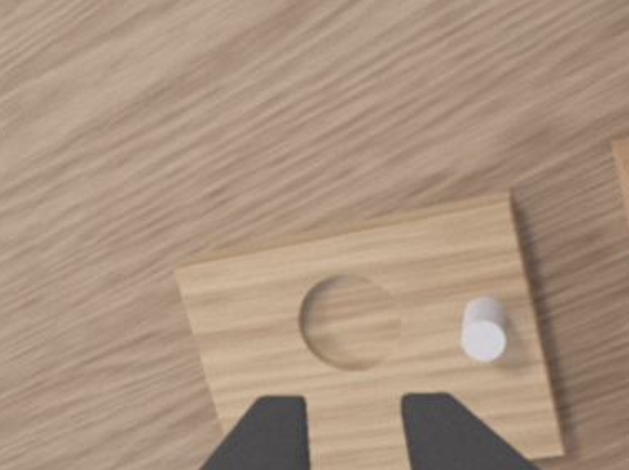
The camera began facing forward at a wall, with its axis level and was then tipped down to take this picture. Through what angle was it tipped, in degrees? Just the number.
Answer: 70
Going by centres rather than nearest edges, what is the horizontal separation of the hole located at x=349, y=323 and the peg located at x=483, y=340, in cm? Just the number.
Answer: 3.8
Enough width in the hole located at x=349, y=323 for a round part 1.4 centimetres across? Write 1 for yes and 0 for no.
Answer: 1
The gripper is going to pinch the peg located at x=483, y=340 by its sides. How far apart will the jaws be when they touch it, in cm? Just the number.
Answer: 1.1
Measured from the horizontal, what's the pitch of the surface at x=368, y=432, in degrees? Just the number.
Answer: 0
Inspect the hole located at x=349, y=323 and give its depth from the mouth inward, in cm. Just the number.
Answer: 0.5
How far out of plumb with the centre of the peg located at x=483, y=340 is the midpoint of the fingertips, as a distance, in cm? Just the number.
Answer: 4.3
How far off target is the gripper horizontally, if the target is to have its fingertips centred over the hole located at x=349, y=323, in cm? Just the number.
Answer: 5.1
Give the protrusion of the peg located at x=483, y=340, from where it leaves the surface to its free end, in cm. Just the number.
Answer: 1.8
